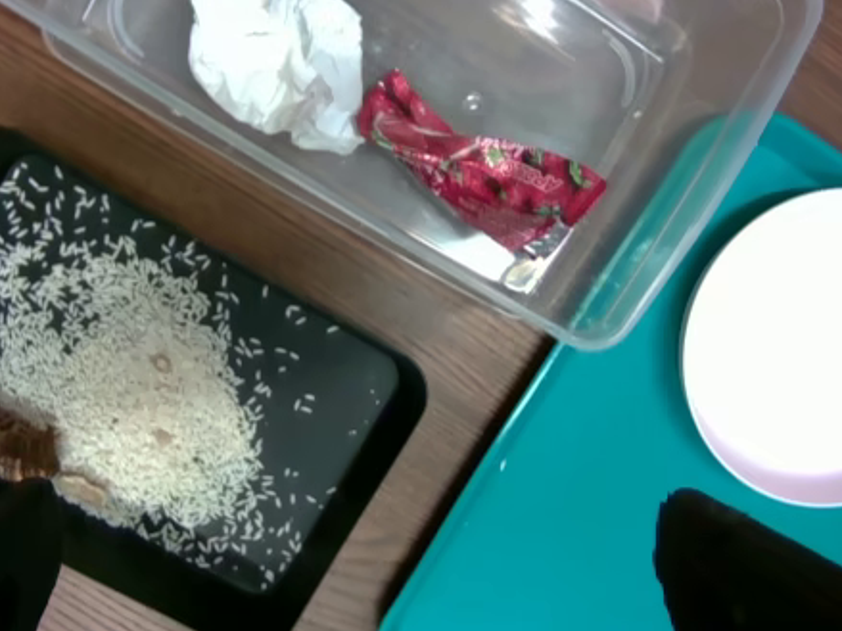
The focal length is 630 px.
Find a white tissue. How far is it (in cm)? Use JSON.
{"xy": [277, 23], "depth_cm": 30.5}
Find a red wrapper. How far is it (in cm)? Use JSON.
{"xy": [516, 188], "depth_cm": 30.8}
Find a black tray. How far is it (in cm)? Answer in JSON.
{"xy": [342, 445], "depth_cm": 36.6}
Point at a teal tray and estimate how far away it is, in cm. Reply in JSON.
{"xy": [534, 568], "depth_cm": 37.9}
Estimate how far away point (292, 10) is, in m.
0.306
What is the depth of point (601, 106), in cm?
35.6
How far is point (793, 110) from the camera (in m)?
0.367
